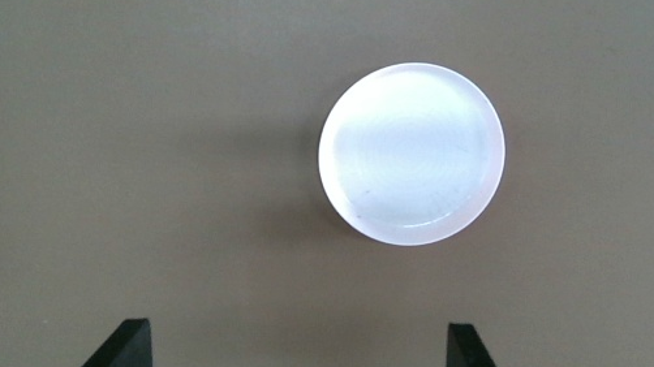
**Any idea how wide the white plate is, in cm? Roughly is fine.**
18 centimetres.

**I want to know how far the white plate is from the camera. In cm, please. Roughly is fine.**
51 centimetres.

